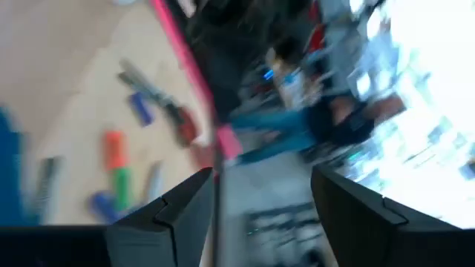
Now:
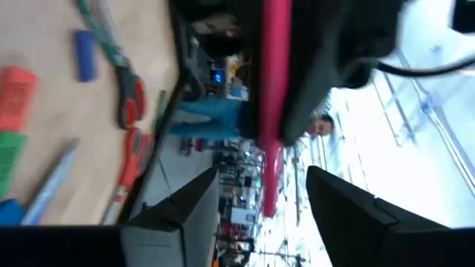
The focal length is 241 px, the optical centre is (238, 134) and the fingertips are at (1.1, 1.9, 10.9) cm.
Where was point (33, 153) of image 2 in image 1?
[137, 176]
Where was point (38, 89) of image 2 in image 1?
[126, 138]
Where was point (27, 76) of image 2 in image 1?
[116, 134]
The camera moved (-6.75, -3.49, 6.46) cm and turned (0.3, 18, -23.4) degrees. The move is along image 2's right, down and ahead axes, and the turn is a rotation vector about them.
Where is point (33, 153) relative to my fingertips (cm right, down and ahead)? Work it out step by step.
Match in image 1: (137, 176)
Lens distortion: small
With the camera's turn undone = (137, 176) rotated by (-0.3, -18, 23.4) degrees = (21, 116)
Disparity in y = 116 - 153 = -37 px
Pixels from centre = 116 - 134 = -18 px
Depth = (focal length · move down - pixels from centre · move ahead) / disparity = (241 · (-3.49) - (-18) · 6.46) / (-37) = (-841.09 - (-116.28)) / (-37) = -724.81 / (-37) = 19.6 cm
Right of the camera ≈ -16.9 cm
Down from the camera ≈ 1.5 cm
From the fingertips = (right, down, depth) - fingertips = (-16.9, 1.5, 19.6) - (1.1, 1.9, 10.9) = (-18.0, -0.4, 8.7) cm
Is that point where the fingertips would close? no
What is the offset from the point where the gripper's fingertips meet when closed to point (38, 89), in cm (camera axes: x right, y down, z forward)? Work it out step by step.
Match in image 1: (126, 138)
Lens distortion: small
With the camera's turn undone = (126, 138) rotated by (-0.3, -18, 23.4) degrees = (26, 67)
Disparity in y = 67 - 89 = -22 px
Pixels from centre = 67 - 134 = -67 px
Depth = (focal length · move down - pixels from centre · move ahead) / disparity = (241 · (-3.49) - (-67) · 6.46) / (-22) = (-841.09 - (-432.82)) / (-22) = -408.27 / (-22) = 18.6 cm
Right of the camera ≈ -15.6 cm
Down from the camera ≈ -3.5 cm
From the fingertips = (right, down, depth) - fingertips = (-15.6, -3.5, 18.6) - (1.1, 1.9, 10.9) = (-16.7, -5.4, 7.7) cm
Is that point where the fingertips would close? no
